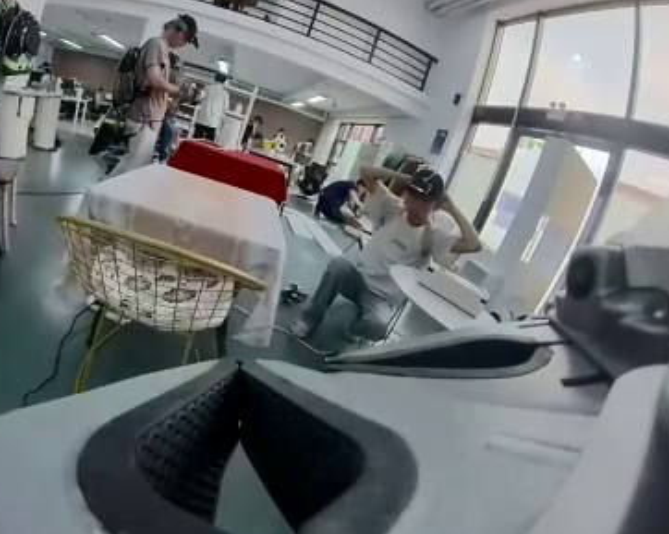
table (x, y) ... (183, 202)
deeper object, the surface at (459, 37) vs the surface at (141, 206) ... the surface at (459, 37)
